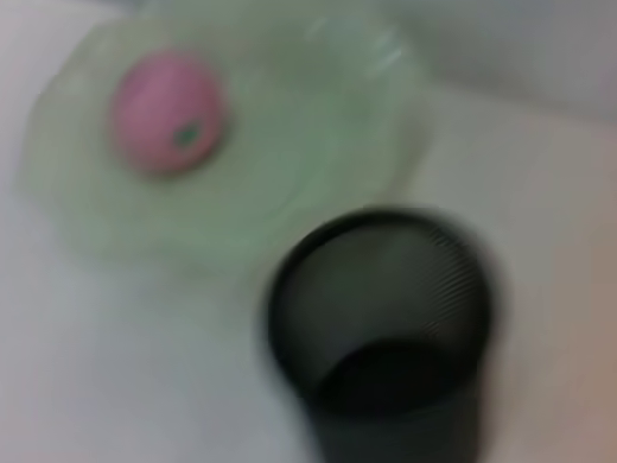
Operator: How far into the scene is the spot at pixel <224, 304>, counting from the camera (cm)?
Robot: 37.7
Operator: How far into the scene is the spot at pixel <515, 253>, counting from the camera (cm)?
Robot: 35.9
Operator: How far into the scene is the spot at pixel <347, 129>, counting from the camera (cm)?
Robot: 42.2
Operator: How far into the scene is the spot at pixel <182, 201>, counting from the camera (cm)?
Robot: 41.5
